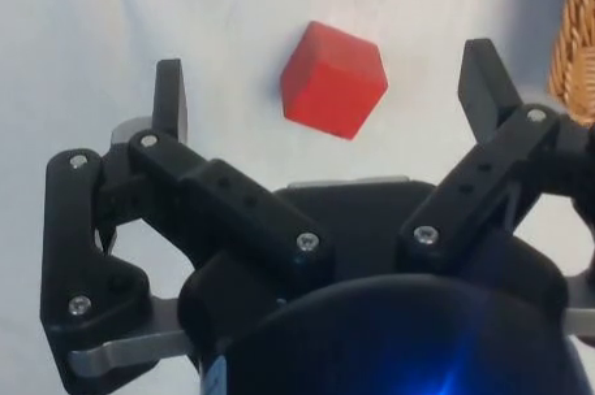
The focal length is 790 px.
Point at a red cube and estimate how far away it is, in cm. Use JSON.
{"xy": [335, 82], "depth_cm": 49.2}
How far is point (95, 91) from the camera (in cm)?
55.5
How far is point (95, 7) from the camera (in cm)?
51.2
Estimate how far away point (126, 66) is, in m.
0.541
